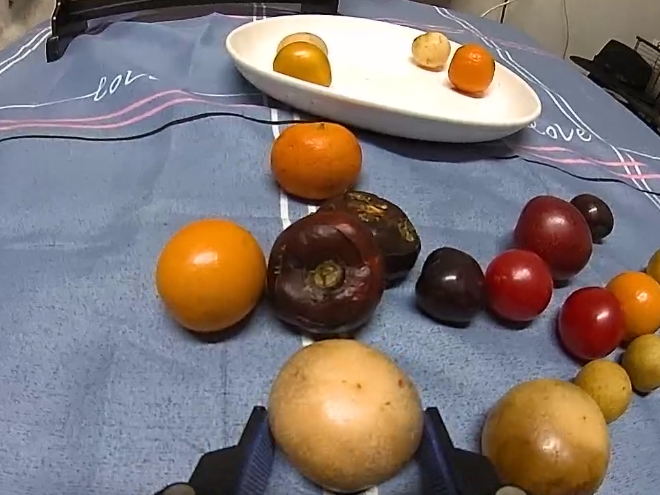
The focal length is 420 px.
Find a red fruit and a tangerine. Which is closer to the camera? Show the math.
Red fruit: pixel (519, 286), depth ≈ 15.4 cm
Tangerine: pixel (209, 273), depth ≈ 12.5 cm
Depths: 12.5 < 15.4
Answer: tangerine
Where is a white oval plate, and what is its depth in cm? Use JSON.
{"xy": [364, 74], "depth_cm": 31.2}
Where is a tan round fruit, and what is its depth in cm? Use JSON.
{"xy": [545, 436], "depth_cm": 10.6}
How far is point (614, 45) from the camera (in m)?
0.908
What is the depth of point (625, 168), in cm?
29.9
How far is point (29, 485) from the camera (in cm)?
9.4
